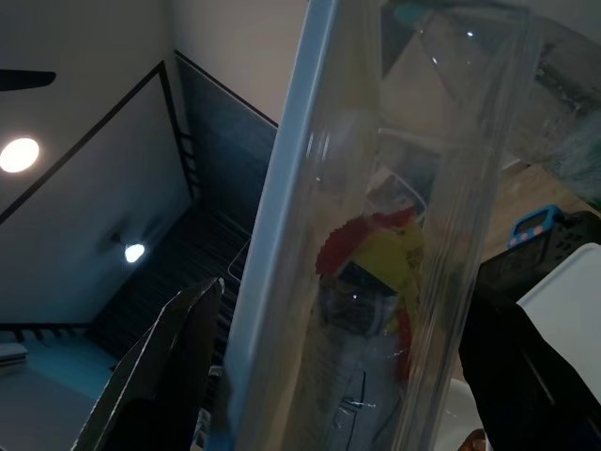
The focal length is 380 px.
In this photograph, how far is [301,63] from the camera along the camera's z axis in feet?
0.285

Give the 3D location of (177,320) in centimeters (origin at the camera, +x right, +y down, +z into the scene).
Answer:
(-2.5, 2.0, 7.6)

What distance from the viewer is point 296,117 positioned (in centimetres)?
8.6

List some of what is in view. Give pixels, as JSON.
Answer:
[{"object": "clear wall", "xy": [376, 236]}]

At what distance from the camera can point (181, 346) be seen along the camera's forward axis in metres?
0.074

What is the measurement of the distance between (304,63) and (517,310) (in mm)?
71

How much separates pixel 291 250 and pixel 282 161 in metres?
0.020

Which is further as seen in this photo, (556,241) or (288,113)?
(556,241)

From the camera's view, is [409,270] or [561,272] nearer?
[409,270]

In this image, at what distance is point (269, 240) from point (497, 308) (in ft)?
0.165

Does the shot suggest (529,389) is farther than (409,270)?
No

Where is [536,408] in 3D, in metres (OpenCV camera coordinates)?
(0.041, 0.033, 0.066)

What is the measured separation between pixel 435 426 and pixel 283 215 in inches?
2.35

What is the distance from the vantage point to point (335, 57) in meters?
0.090

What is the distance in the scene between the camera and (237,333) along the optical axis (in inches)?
3.23

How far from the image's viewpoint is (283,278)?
8.5 centimetres

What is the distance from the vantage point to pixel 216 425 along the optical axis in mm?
74

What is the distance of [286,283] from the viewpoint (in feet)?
0.287
